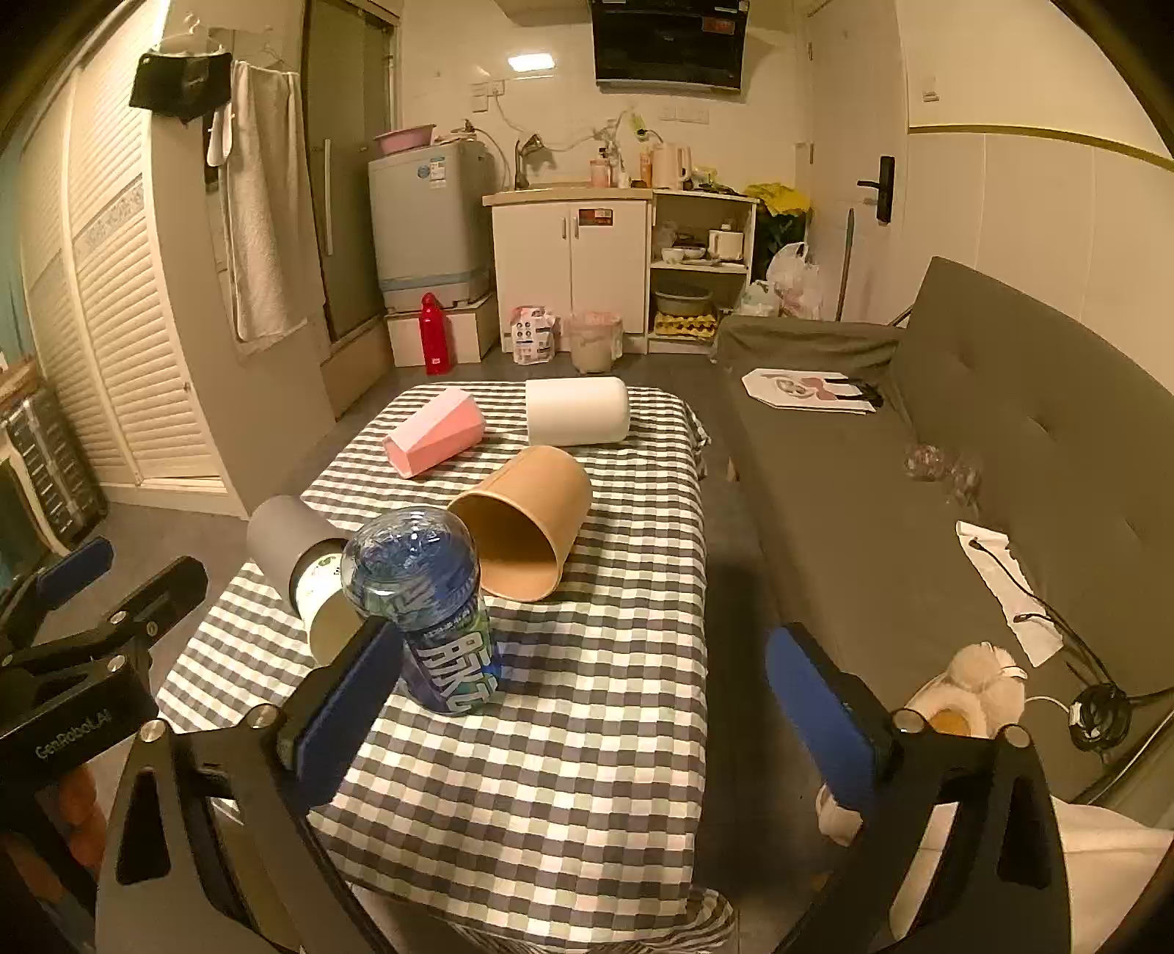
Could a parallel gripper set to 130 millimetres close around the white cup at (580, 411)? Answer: Yes.
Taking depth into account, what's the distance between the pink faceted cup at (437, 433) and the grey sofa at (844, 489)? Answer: Approx. 69.3 centimetres.
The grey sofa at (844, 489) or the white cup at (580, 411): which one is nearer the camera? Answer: The white cup.
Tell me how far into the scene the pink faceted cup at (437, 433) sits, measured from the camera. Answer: Approx. 42.5 centimetres.
